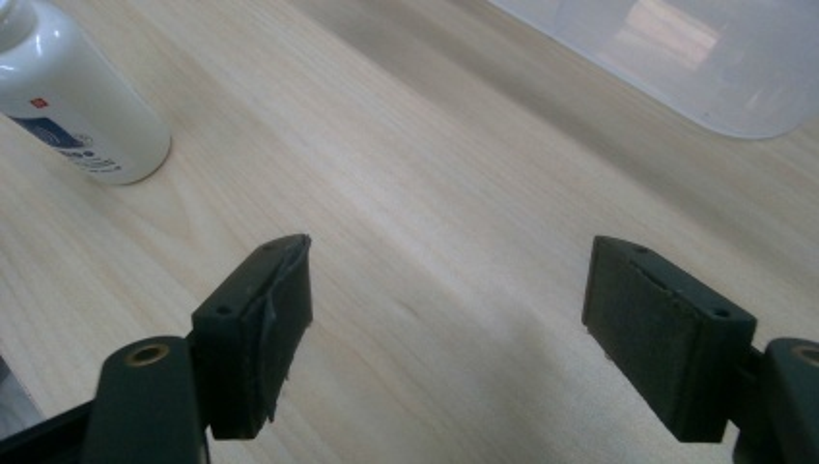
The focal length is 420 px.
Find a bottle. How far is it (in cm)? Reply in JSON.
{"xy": [72, 95], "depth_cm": 11.3}
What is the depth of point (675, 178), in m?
0.144
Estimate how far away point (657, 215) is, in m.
0.140
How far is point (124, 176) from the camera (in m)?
0.146
